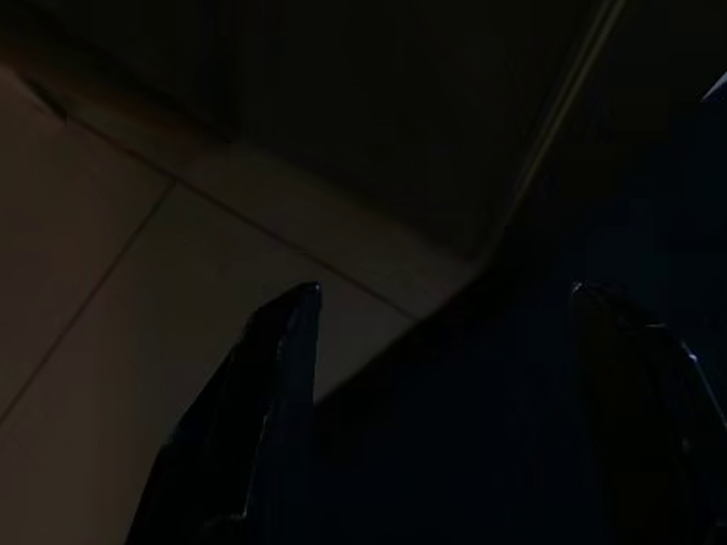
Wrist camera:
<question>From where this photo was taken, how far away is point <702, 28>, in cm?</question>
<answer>24 centimeters</answer>
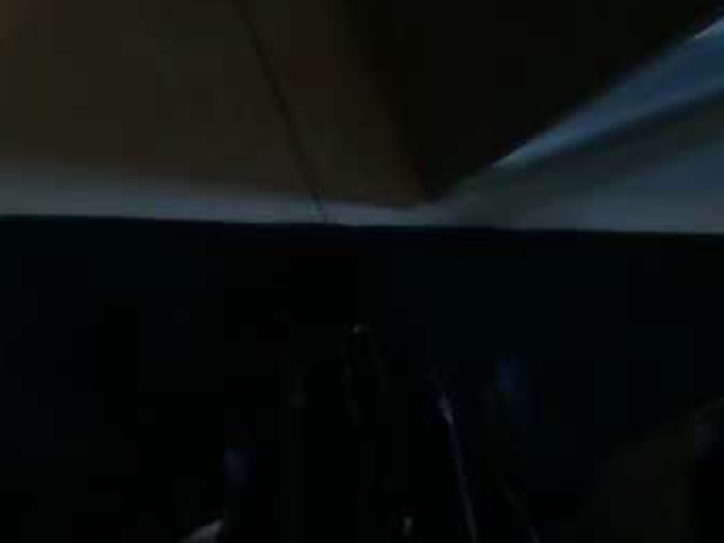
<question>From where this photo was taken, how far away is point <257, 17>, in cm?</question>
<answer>67 centimeters</answer>
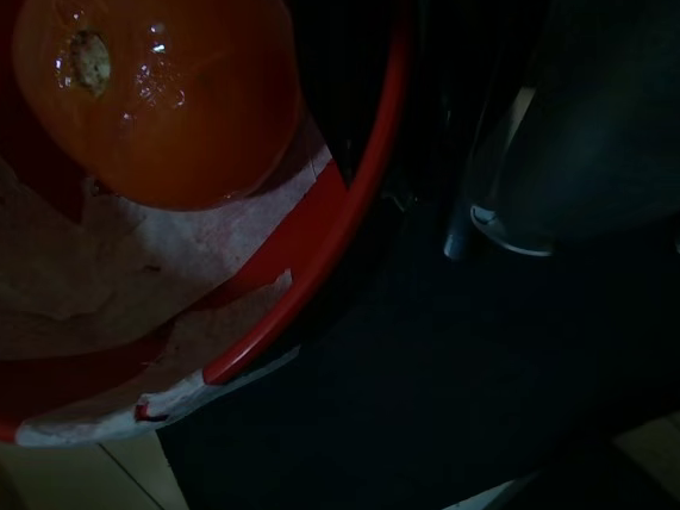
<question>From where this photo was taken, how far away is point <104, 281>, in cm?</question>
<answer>14 centimeters</answer>
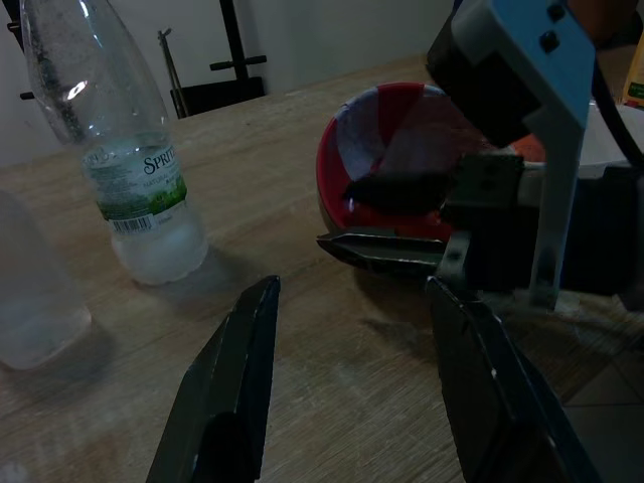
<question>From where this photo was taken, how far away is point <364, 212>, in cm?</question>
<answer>26 centimeters</answer>
